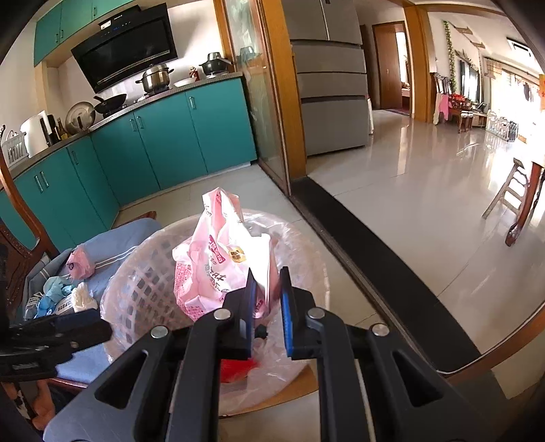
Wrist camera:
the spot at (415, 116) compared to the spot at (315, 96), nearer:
The spot at (315, 96).
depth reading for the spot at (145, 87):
124 centimetres.
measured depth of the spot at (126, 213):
144 centimetres.
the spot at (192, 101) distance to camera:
127 centimetres.
